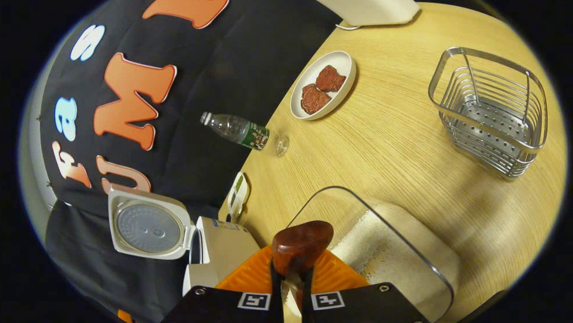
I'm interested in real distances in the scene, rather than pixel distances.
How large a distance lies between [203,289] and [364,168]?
0.259 m

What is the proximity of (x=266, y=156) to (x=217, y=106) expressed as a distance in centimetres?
27.3

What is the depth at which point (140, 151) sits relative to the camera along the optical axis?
58.5cm

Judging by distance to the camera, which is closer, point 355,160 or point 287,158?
point 355,160

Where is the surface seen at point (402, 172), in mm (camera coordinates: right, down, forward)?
(149, 16, 204)

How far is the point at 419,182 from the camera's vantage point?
178 mm

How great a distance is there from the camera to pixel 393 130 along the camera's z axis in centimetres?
23.2

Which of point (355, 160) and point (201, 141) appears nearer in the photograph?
point (355, 160)

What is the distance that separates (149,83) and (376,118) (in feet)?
2.218

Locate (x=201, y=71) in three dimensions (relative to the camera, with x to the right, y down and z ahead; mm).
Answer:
(-281, -334, 490)

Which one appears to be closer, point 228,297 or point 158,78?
point 228,297

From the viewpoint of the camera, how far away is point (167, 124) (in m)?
0.566

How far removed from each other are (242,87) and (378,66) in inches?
17.62

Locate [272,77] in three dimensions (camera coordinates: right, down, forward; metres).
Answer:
(-0.051, -0.329, 0.575)

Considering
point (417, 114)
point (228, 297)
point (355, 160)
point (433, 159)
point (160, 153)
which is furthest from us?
point (160, 153)

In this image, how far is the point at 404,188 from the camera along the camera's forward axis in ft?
0.639

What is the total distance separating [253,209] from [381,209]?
1.357ft

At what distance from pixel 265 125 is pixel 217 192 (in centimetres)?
44.4

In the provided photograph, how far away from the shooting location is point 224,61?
0.494m

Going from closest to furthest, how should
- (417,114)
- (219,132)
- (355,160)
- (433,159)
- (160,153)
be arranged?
(433,159)
(417,114)
(355,160)
(219,132)
(160,153)

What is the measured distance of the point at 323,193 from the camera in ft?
1.038

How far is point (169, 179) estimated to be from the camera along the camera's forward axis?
2.348 ft

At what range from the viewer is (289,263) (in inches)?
3.50
